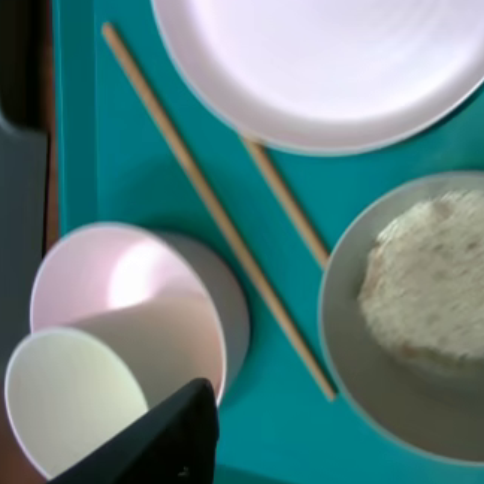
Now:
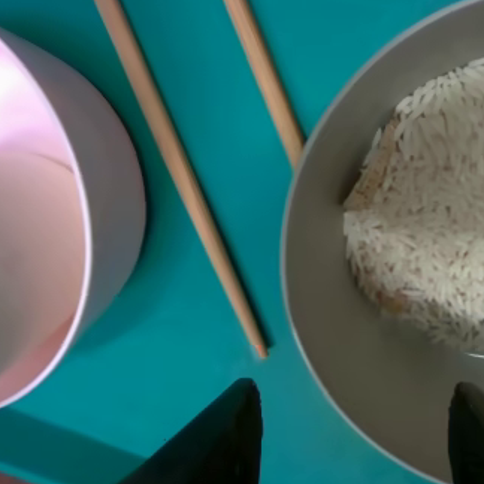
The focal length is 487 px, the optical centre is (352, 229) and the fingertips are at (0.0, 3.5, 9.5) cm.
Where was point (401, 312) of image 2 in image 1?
[409, 358]
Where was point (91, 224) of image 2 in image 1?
[221, 326]
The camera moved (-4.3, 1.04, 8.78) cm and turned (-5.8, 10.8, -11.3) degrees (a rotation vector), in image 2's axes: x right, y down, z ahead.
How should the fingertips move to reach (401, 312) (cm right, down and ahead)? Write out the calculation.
Same point in image 1: (409, 358)
Lens distortion: small
With the camera's turn undone = (409, 358) rotated by (5.8, -10.8, 11.3) degrees = (296, 306)
Shift in x = 296 - 401 = -105 px
Pixels from centre = 296 - 352 = -56 px
Depth = (focal length * move right - pixels from centre * move ahead) / shift = (487 * (-4.3) - (-56) * 8.78) / (-105) = (-2094.1 - (-491.68)) / (-105) = -1602.42 / (-105) = 15.3 cm
Right of the camera = (x - centre x) * depth / focal length = (401 - 352) * 15.3 / 487 = 1.5 cm
Down from the camera = (y - centre y) * depth / focal length = (312 - 229) * 15.3 / 487 = 2.6 cm
From the fingertips = (right, down, depth) - fingertips = (1.5, 2.6, 15.3) - (0.0, 3.5, 9.5) = (1.5, -0.9, 5.8) cm
Would closing now pinch that exact spot? no
